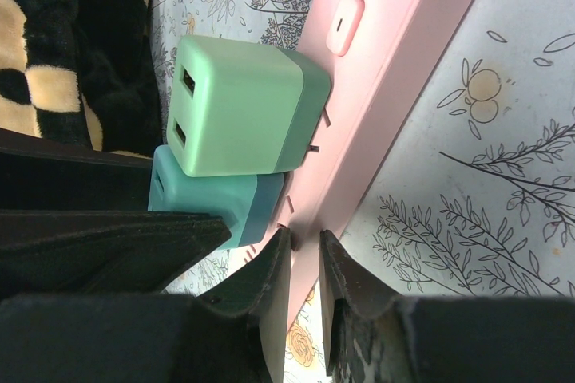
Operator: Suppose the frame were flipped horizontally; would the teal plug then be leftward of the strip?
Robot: no
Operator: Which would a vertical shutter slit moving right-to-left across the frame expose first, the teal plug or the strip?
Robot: the strip
